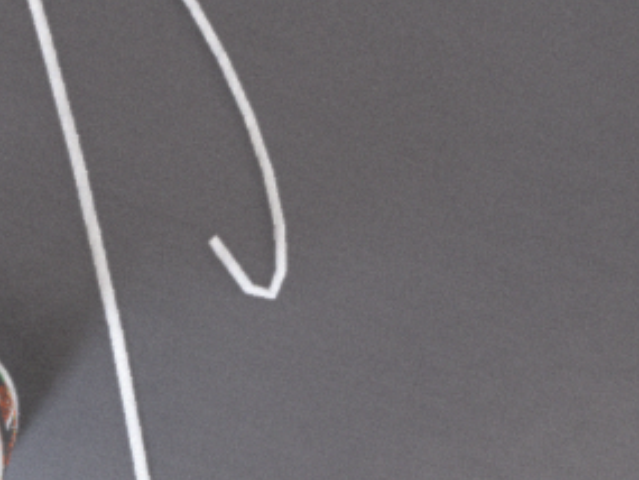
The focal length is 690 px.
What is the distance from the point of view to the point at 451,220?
0.225m

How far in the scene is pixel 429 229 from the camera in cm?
22.1

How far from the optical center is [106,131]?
18.8cm

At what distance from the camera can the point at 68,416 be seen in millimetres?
177

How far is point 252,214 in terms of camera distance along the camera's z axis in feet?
0.658

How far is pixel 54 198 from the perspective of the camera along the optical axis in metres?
0.181

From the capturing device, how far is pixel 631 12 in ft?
0.867

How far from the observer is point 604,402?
0.784 feet

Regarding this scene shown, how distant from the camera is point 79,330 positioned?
0.180 m
